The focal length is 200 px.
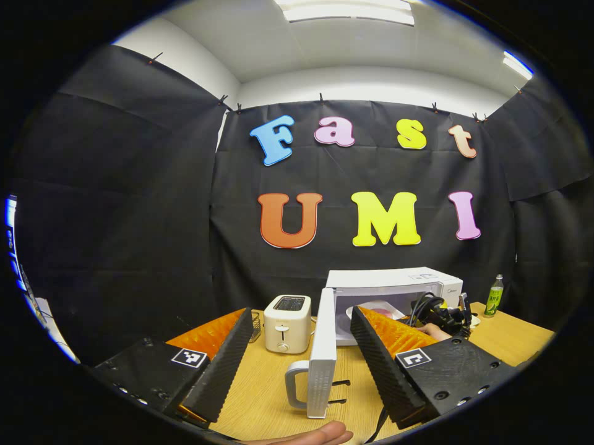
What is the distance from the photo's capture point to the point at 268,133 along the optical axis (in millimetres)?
1035

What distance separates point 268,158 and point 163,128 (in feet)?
1.948

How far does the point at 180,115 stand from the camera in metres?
0.732

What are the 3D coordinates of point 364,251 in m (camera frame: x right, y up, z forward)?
(0.315, -0.157, 0.881)

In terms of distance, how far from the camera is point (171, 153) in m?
0.729

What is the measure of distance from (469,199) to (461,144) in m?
0.451

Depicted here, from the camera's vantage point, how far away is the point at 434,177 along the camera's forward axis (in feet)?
2.884

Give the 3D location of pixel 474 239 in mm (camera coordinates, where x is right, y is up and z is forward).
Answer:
(988, -105, 767)

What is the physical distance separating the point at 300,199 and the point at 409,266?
0.657 metres

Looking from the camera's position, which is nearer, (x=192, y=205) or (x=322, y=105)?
(x=192, y=205)

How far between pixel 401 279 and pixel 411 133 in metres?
0.996

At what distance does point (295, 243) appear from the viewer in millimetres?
923

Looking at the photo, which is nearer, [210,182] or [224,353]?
[224,353]

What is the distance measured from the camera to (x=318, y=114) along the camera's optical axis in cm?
103.0

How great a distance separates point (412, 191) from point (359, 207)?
313mm

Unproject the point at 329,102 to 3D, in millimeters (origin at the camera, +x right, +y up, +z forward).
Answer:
(193, 867, 1032)

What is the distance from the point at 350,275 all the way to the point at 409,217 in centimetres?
51.3

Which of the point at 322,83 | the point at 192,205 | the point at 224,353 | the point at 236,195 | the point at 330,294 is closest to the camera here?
the point at 224,353

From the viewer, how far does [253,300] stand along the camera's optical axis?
90.6 cm

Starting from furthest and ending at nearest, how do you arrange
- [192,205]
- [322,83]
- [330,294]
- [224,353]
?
[322,83] → [192,205] → [330,294] → [224,353]

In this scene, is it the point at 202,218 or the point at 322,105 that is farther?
the point at 322,105

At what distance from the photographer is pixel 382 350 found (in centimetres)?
7.4

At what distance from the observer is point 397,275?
574mm
